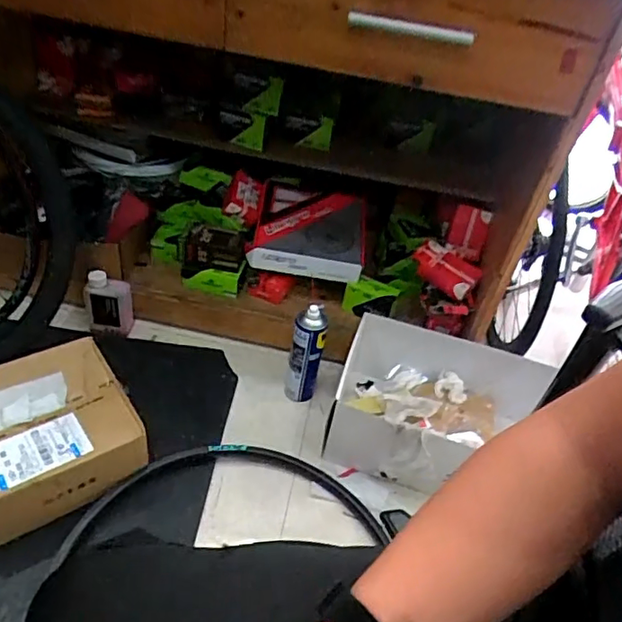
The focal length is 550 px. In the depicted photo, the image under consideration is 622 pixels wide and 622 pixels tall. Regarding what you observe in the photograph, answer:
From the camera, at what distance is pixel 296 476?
1.032 m

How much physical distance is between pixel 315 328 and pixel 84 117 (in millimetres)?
697

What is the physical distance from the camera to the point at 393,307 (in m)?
1.266

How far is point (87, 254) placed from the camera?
3.793 ft

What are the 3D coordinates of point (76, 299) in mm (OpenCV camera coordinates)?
(-522, -25, 1228)

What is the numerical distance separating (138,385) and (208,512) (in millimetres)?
344

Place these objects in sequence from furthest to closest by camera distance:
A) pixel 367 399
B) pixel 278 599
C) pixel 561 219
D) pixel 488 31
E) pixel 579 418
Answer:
pixel 367 399 > pixel 561 219 > pixel 488 31 > pixel 278 599 > pixel 579 418

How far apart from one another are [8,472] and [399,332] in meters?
0.771

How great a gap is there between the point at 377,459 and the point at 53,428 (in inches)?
22.34

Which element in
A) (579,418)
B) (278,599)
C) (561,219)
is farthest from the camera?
(561,219)

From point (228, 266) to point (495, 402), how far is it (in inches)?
25.99

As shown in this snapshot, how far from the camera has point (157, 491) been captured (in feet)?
3.202

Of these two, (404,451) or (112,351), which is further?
(112,351)

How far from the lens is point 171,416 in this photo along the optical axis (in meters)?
1.160

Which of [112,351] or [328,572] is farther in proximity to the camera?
[112,351]

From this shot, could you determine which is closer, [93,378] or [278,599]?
[278,599]

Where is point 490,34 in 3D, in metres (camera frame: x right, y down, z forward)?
(0.259, -0.400, 0.797)

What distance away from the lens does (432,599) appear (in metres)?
0.301

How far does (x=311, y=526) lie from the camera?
3.279 feet

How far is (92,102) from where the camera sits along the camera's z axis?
1176 millimetres

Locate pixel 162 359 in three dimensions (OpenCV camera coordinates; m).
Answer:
(-0.337, 0.109, 1.248)

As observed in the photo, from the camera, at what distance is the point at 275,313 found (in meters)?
1.277

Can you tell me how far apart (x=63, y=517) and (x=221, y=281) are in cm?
56.0
